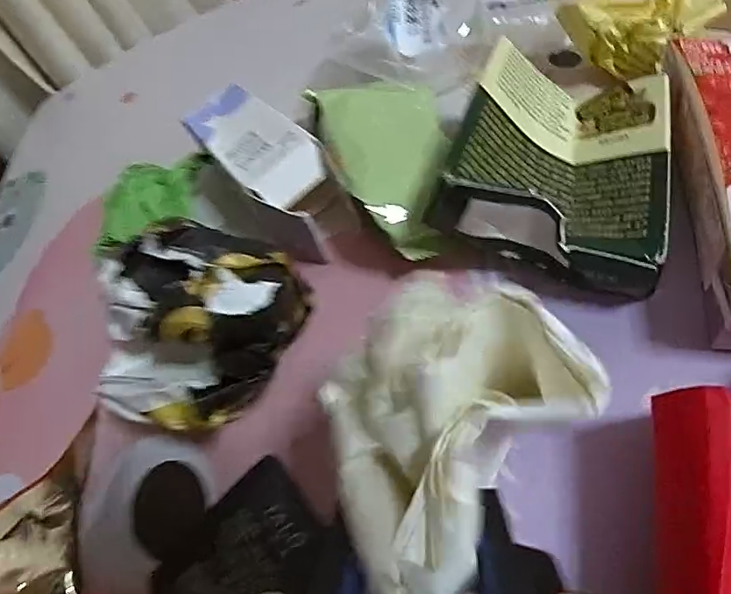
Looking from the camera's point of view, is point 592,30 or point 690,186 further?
point 592,30

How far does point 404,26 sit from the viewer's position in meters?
0.247

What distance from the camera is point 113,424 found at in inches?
8.58

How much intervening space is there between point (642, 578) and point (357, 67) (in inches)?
10.24

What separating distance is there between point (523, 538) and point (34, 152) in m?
0.468

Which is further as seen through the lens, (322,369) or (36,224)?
(36,224)

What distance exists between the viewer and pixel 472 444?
10.2cm

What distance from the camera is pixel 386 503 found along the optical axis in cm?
10.2

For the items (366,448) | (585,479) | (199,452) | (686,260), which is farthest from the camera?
(199,452)

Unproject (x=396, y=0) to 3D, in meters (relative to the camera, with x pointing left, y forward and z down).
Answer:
(-0.012, 0.250, -0.156)

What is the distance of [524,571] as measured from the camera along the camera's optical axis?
8.2 centimetres

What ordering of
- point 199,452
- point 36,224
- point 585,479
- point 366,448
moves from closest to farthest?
point 366,448 < point 585,479 < point 199,452 < point 36,224

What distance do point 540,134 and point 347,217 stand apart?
0.087m

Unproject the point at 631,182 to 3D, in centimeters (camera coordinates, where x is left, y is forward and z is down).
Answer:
(-9.2, 16.9, -4.3)

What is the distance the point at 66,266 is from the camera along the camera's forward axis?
0.288m

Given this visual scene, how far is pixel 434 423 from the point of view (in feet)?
0.341

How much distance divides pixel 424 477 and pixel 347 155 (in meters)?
0.146

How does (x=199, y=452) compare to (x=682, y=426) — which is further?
(x=199, y=452)

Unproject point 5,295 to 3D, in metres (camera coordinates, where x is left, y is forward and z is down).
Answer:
(0.243, 0.302, -0.009)

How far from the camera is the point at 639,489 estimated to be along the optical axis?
5.61 inches

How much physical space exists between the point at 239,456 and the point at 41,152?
1.172 ft

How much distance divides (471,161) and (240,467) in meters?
0.135

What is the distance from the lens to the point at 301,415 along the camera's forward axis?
191mm
